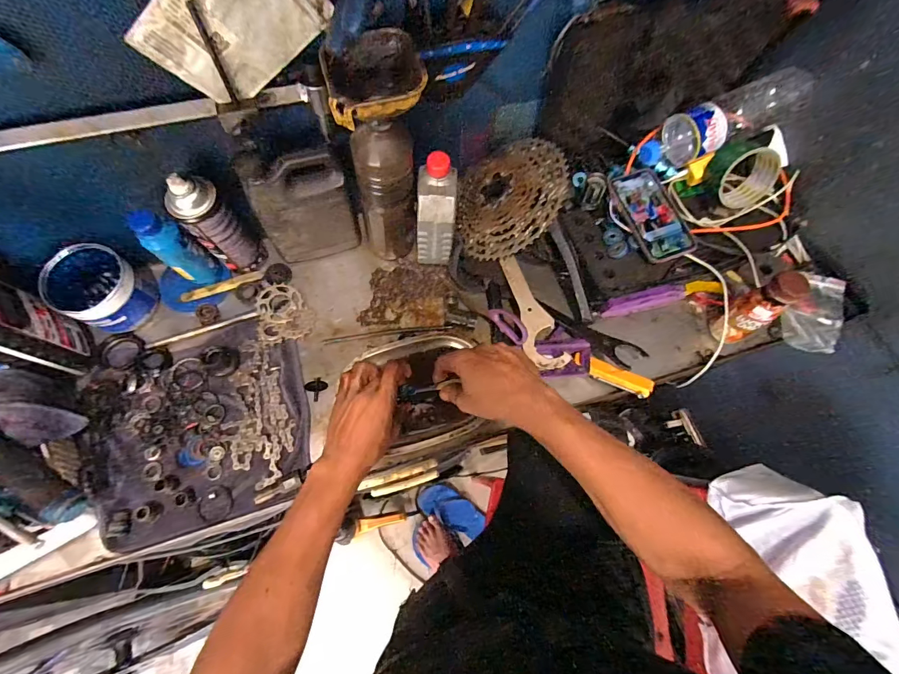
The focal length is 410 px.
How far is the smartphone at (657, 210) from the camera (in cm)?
62.9
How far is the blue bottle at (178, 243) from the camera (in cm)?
57.2
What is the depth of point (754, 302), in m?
0.569
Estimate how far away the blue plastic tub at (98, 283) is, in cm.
58.7
